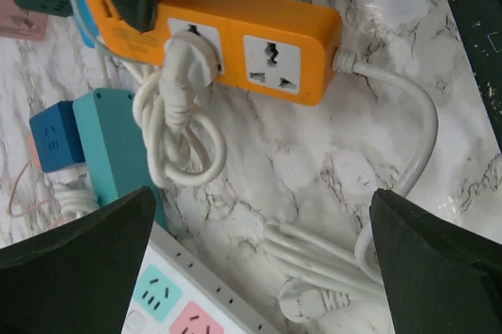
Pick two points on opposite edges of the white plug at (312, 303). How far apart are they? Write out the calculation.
Real size: about 2.5 cm
Endpoints: (307, 321), (318, 287)
Size in the image = sqrt((318 - 307)^2 + (321 - 287)^2) = 36 px
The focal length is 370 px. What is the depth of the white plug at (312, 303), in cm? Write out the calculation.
Distance = focal length * real size / size in the image = 370 * 2.5 / 36 = 25.7 cm
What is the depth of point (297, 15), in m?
0.199
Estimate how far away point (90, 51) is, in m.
0.401
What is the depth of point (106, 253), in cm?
11.0
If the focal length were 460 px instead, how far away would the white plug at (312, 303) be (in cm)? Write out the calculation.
Distance = focal length * real size / size in the image = 460 * 2.5 / 36 = 31.9 cm
